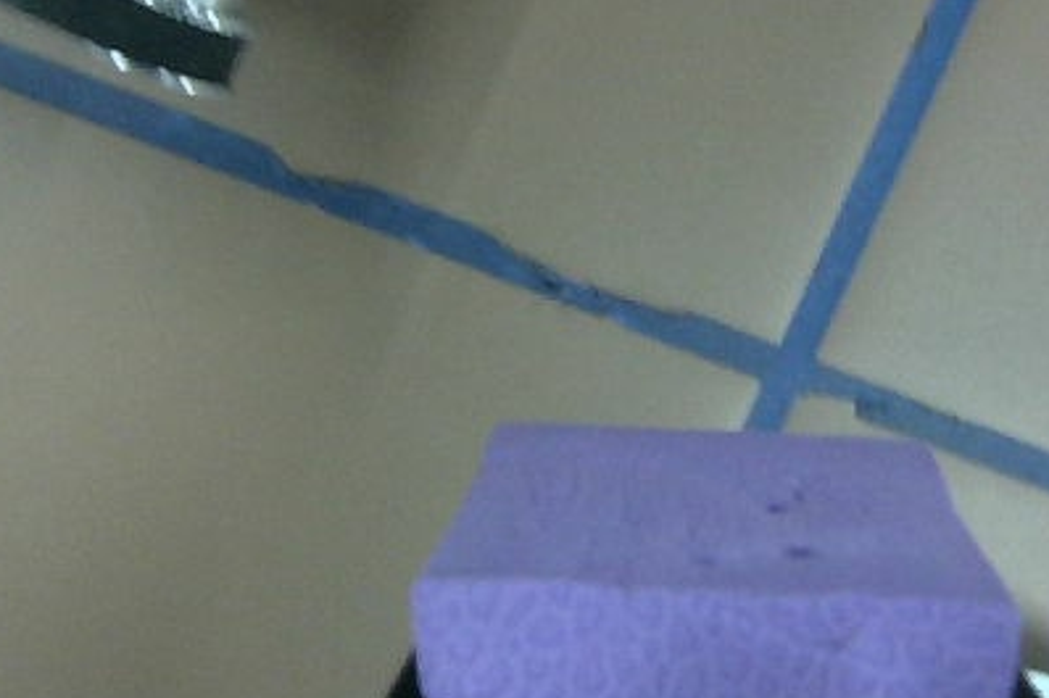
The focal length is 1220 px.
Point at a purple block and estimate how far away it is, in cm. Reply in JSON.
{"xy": [689, 633], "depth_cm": 11.9}
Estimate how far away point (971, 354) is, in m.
0.292
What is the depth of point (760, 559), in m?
0.125
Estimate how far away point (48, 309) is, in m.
0.271
